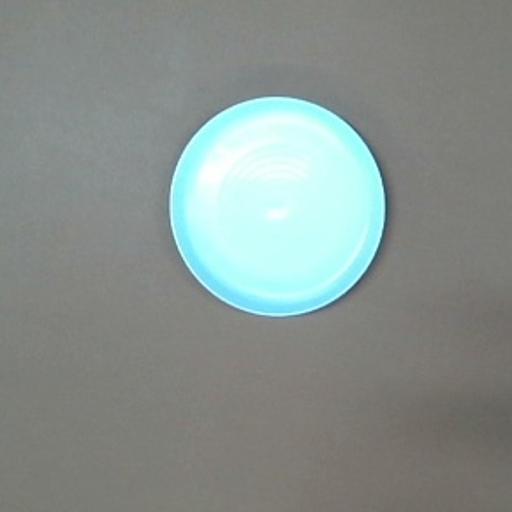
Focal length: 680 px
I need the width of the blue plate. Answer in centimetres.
18.4 cm

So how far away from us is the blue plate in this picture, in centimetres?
59.3 cm

